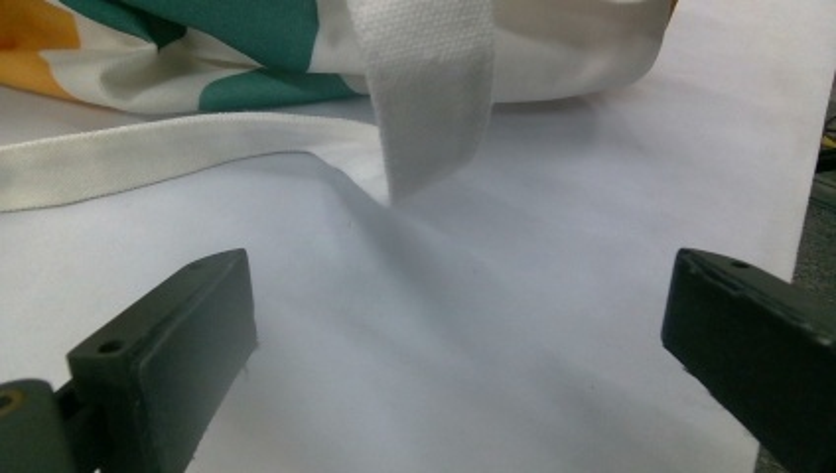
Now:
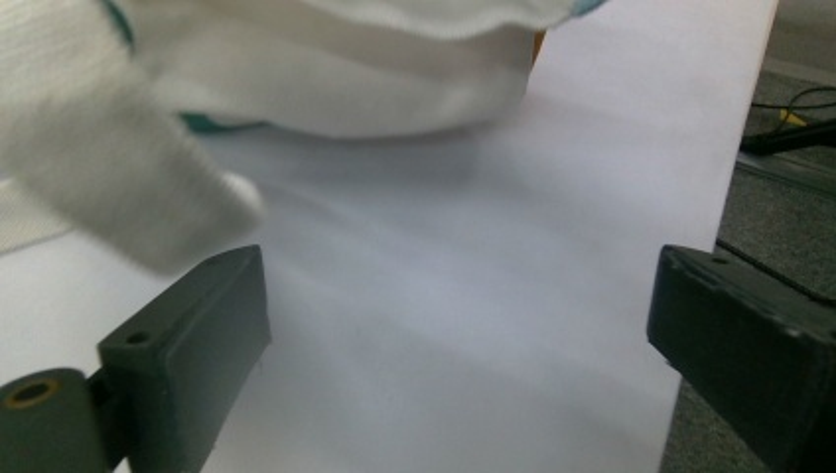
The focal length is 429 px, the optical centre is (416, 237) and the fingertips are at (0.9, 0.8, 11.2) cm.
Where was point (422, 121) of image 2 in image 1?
[561, 87]
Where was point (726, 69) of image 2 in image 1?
[806, 63]
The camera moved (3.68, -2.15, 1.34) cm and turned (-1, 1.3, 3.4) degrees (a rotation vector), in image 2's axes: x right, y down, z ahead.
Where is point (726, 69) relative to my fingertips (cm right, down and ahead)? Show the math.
Same point in image 1: (806, 63)
Lens distortion: small
Corrected for the turn = (806, 63) rotated by (1, -1.3, -3.4) degrees = (780, 35)
Disparity in x = 780 − 726 = 54 px
Pixels from centre = 780 − 416 = 364 px
Depth = (focal length × move right − pixels from centre × move ahead) ÷ disparity = (429 × 3.68 − 364 × 1.34) ÷ 54 = (1578.72 − 487.76) ÷ 54 = 1090.96 ÷ 54 = 20.2 cm
Right of the camera ≈ 14.8 cm
Down from the camera ≈ -8.0 cm
Offset = (right, down, depth) − fingertips = (14.8, -8.0, 20.2) − (0.9, 0.8, 11.2) = (13.9, -8.8, 9.0) cm
Would the fingertips close on that exact spot? no
